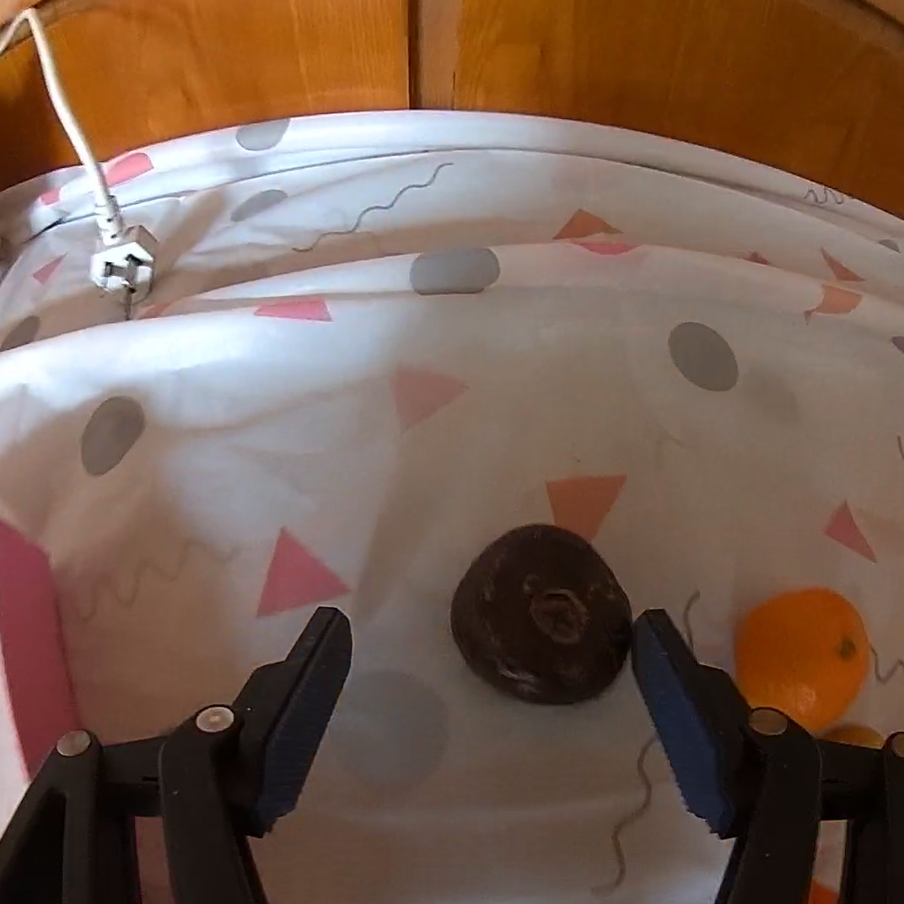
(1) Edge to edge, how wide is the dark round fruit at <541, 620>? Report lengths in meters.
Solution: 0.043 meters
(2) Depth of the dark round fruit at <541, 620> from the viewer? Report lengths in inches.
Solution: 4.4 inches
